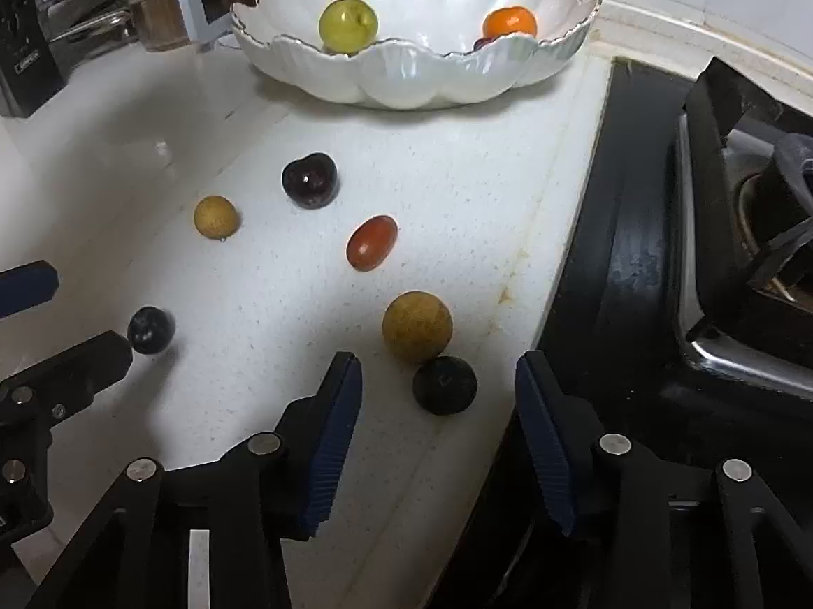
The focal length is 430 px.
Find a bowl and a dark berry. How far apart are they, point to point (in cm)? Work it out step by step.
Bowl: pixel (419, 73), depth ≈ 21.5 cm
Dark berry: pixel (444, 385), depth ≈ 14.2 cm
Offset across the image ≈ 13.9 cm
Depth offset = 21.5 - 14.2 = 7.3 cm
Distance = √(offset across the image² + depth offset²) = √(13.9² + 7.3²) = 15.7 cm
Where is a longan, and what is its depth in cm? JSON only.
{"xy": [416, 326], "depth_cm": 15.0}
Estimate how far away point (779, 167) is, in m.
0.17
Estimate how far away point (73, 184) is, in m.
0.25
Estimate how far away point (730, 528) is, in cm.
4.7
